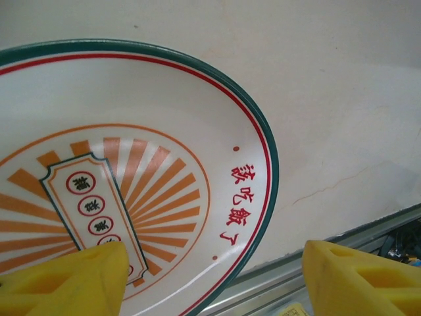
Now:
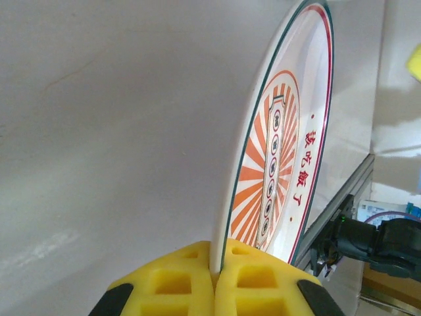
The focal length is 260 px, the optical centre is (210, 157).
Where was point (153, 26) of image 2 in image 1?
out of view
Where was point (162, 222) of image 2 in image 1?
[333, 94]
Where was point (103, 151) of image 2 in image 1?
out of view
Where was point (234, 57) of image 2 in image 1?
out of view
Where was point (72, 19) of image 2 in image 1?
out of view
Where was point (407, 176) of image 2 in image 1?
out of view
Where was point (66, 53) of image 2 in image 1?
out of view
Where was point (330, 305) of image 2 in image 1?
on the gripper
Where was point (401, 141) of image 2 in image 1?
out of view
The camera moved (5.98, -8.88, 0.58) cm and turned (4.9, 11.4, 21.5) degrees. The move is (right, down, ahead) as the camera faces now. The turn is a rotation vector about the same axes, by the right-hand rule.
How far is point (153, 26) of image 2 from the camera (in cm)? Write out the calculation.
Match in image 1: out of view, so can't triangulate
Estimated depth ≈ 14.5 cm
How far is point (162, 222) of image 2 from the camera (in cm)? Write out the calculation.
Match in image 1: (333, 94)
Lens distortion: small
Corrected for the turn = (333, 94) rotated by (-4.9, -11.4, -21.5) degrees = (249, 92)
Parallax in y = 92 − 222 = -130 px
Pixels from centre = 92 − 157 = -65 px
Depth = (focal length × move down − pixels from centre × move ahead) ÷ parallax = (260 × (-8.88) − (-65) × 0.58) ÷ (-130) = (-2308.8 − (-37.7)) ÷ (-130) = -2271.1 ÷ (-130) = 17.5 cm
